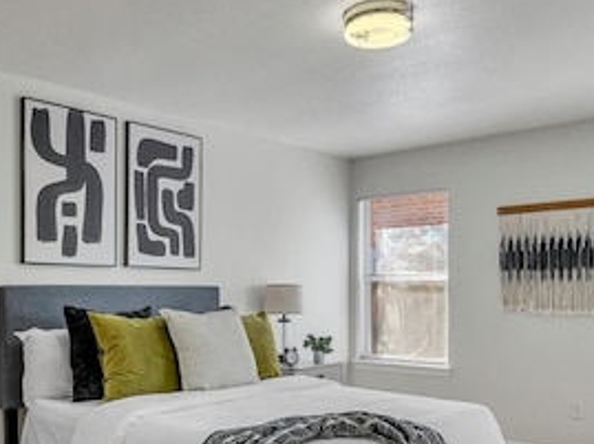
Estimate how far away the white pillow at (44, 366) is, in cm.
361.9
